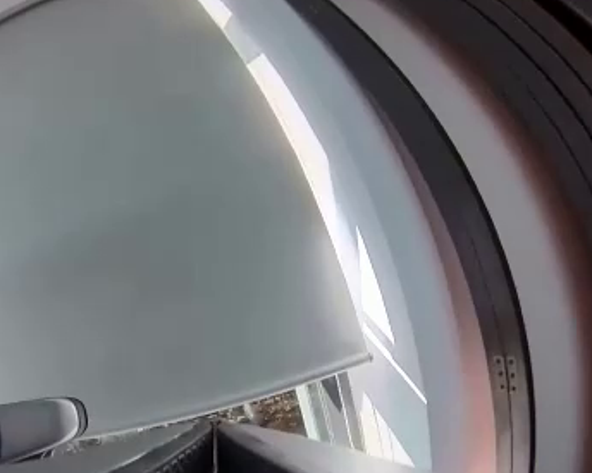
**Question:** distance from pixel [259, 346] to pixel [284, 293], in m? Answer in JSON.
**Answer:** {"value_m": 0.095}

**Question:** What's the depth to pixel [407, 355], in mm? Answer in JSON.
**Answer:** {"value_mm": 384}

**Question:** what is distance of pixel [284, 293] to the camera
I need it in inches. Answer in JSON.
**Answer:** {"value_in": 16.4}

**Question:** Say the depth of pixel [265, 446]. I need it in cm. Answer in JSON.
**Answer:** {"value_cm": 6.8}

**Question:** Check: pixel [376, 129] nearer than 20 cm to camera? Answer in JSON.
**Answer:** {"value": false}

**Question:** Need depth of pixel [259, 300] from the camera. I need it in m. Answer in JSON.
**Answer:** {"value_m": 0.402}

